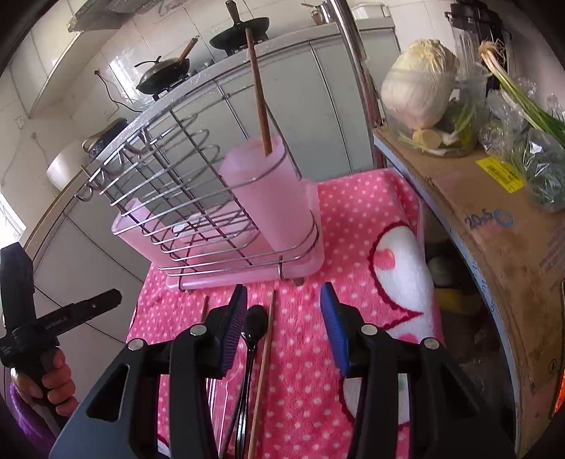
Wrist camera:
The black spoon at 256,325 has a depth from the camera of 246 mm.
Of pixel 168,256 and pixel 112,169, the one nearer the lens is pixel 168,256.
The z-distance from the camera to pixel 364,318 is 210 mm.
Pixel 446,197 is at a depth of 229 mm.
